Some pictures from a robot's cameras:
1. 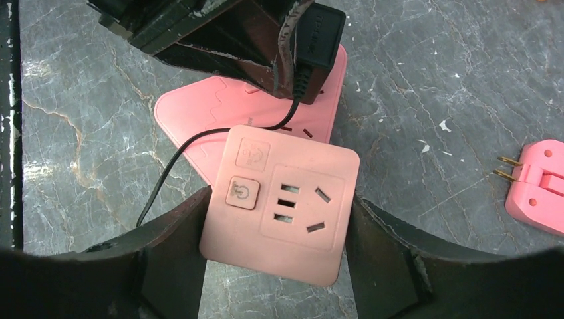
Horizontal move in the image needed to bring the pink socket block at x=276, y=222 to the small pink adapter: right.
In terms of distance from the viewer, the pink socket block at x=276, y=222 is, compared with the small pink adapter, closer.
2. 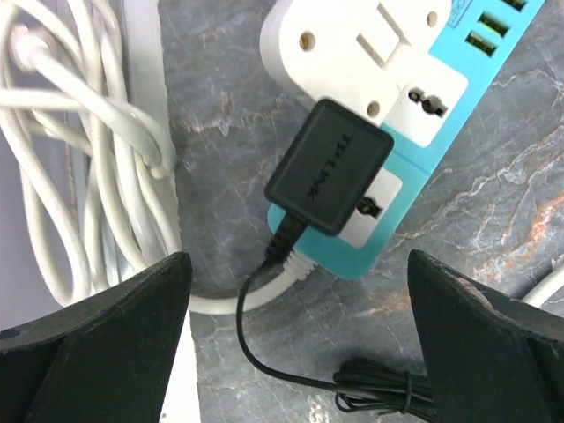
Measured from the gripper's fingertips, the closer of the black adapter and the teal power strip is the black adapter.
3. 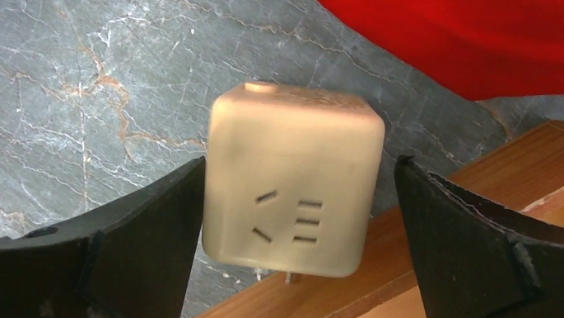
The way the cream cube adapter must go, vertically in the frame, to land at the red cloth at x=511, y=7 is up.
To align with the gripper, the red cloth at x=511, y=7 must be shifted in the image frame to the left.
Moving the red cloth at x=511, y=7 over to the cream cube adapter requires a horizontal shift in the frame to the left.
